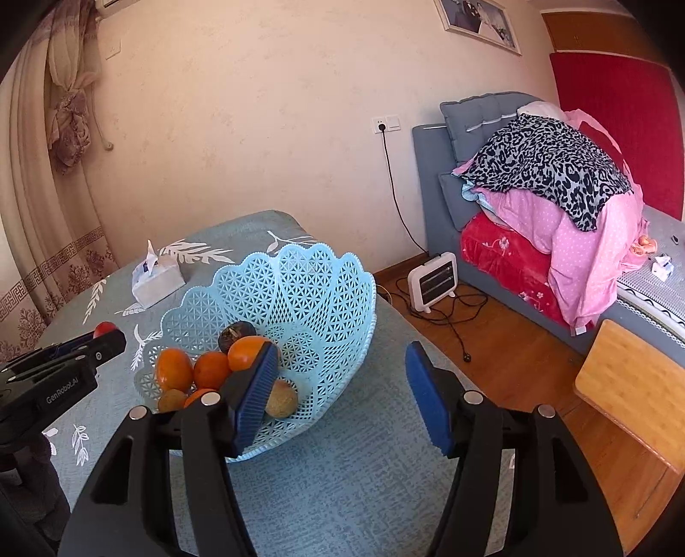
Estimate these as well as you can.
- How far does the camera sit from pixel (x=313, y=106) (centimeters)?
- 105.4 centimeters
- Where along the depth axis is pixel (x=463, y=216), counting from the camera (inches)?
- 49.4 inches
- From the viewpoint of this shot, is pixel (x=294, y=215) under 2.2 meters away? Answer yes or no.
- yes
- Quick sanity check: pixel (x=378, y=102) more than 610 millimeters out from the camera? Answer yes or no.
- yes
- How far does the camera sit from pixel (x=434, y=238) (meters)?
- 1.515 meters
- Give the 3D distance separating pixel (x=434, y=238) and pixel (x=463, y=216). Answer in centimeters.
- 28.4 centimeters
